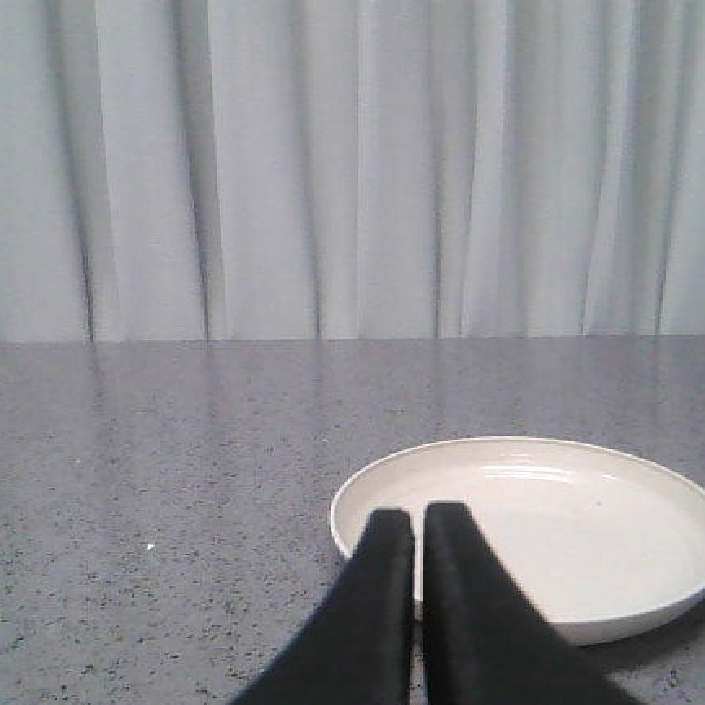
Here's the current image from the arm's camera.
the white plate side relative to gripper (left/right) ... right
the white plate depth (from camera) ... 41.4 centimetres
